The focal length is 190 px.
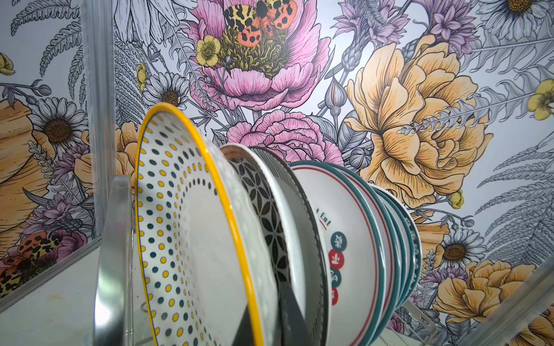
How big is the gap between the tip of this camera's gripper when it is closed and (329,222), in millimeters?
121

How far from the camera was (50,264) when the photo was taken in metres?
0.519

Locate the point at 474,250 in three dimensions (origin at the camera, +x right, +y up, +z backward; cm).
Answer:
(53.3, -16.2, -50.7)

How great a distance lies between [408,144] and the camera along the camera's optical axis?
1.486 ft

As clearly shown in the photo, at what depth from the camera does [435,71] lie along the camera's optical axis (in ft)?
1.324

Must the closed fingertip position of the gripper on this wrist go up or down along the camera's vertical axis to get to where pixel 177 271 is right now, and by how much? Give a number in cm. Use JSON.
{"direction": "down", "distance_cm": 3.0}

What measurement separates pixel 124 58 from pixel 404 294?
0.708m

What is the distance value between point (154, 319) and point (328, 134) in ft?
1.468

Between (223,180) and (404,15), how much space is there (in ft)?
1.699

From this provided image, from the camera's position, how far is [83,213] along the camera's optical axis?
22.45 inches

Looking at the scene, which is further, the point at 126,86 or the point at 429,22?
the point at 126,86

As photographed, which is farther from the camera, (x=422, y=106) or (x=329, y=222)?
(x=422, y=106)

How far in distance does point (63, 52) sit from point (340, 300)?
0.668 m

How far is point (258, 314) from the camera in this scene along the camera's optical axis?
0.226 ft

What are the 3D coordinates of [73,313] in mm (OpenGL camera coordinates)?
(-427, -261, -415)

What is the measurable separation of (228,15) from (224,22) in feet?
0.050

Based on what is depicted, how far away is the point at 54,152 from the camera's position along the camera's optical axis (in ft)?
1.487

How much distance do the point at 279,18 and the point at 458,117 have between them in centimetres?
43.8

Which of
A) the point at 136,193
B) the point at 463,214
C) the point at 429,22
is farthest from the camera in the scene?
the point at 463,214

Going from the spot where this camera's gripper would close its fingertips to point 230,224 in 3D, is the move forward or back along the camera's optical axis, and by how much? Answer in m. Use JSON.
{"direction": "back", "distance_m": 0.018}

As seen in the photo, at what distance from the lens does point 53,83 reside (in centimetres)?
41.4

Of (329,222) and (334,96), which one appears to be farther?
(334,96)

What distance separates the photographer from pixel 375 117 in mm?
447

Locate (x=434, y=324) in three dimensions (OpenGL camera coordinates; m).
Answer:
(0.509, -0.411, -0.602)

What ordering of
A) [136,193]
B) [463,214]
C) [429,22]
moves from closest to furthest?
[136,193] → [429,22] → [463,214]

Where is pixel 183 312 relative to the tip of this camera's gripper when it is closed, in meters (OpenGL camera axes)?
(-0.080, -0.060, -0.084)

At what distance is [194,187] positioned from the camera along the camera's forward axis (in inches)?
6.67
